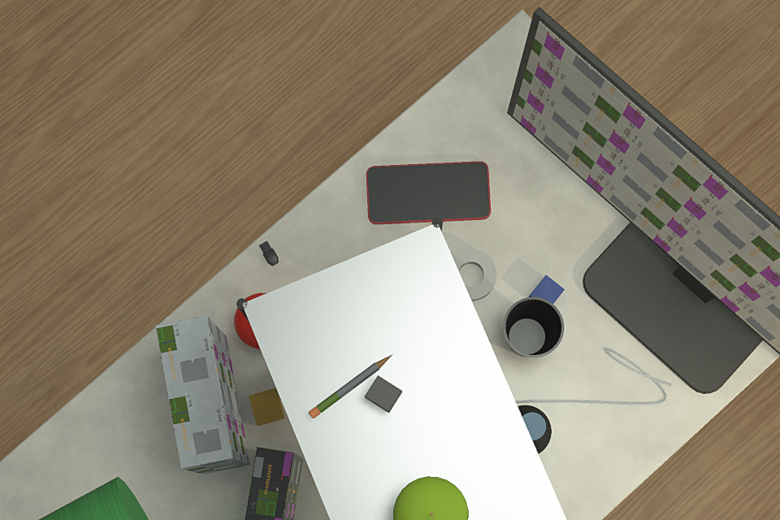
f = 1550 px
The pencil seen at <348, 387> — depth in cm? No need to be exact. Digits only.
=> 138
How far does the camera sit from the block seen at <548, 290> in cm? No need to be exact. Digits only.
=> 193
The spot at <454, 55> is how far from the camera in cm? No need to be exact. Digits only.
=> 283
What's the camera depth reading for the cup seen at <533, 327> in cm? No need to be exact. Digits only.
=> 194
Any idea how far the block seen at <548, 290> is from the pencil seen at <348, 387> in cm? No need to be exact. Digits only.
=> 60
